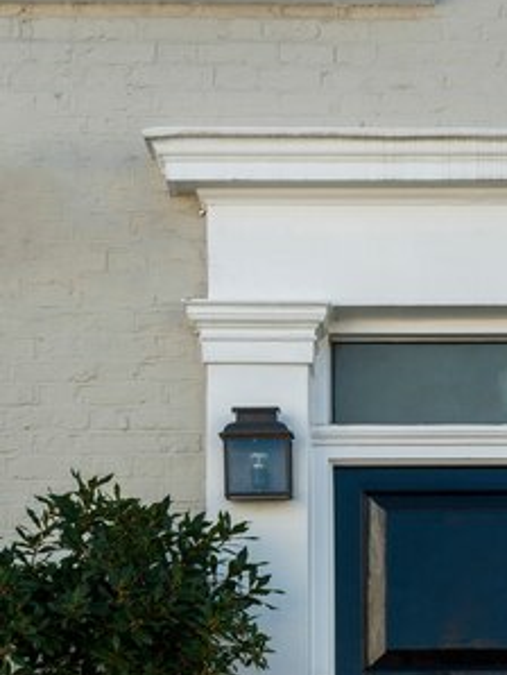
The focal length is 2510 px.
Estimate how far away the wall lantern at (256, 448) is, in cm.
754.3
